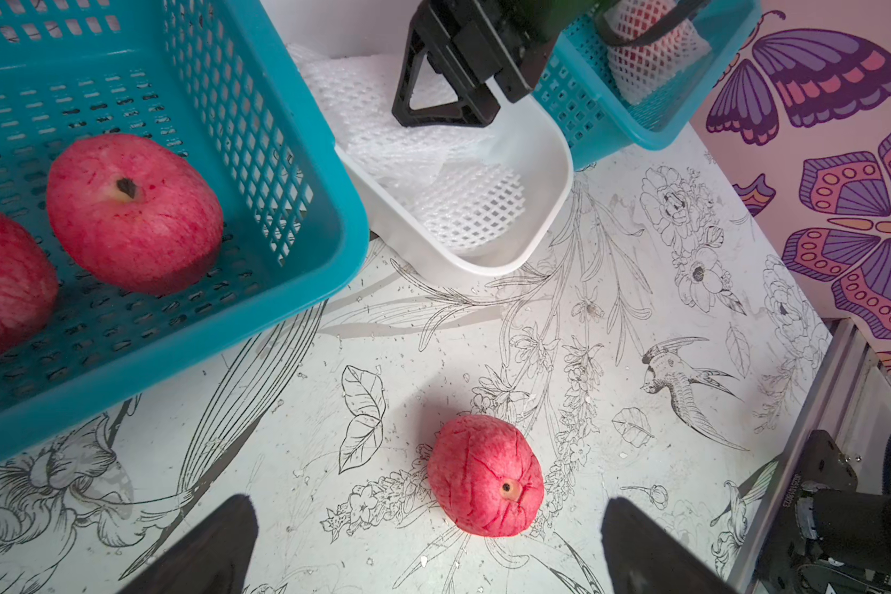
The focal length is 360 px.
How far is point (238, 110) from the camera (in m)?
0.20
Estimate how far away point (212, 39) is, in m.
0.20
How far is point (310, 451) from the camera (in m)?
0.23
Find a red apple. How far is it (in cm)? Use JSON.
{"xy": [136, 216], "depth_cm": 16.5}
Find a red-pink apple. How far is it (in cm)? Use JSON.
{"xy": [486, 476], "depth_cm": 20.6}
